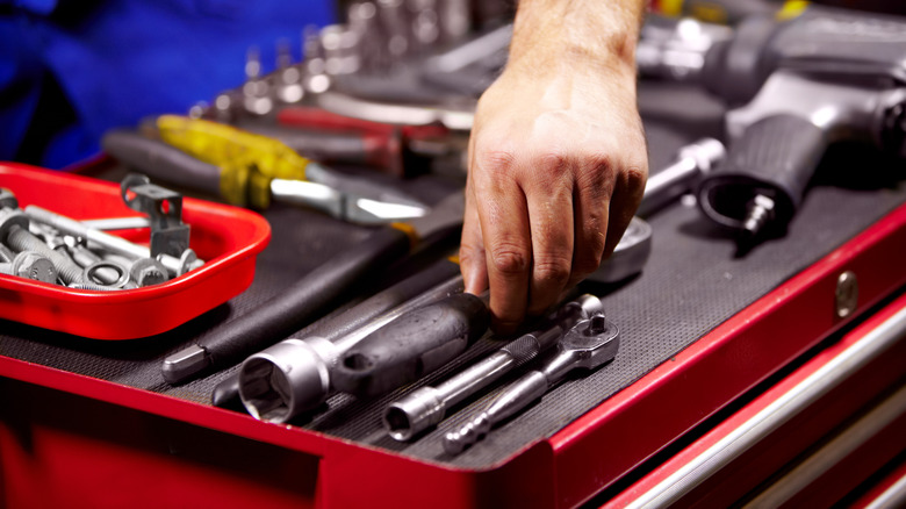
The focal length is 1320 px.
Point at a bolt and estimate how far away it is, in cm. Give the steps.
Position in the image: (112, 242)
Edges: (26, 212), (195, 267)
Size in pixels = √((195 - 26)² + (267 - 212)²) = 178 px
Real size ≈ 9.0 cm
Distance = focal length · real size / size in pixels = 1320 · 9.0 / 178 = 66.7 cm
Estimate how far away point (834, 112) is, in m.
0.822
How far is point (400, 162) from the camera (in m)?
0.869
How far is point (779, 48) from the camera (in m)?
0.870
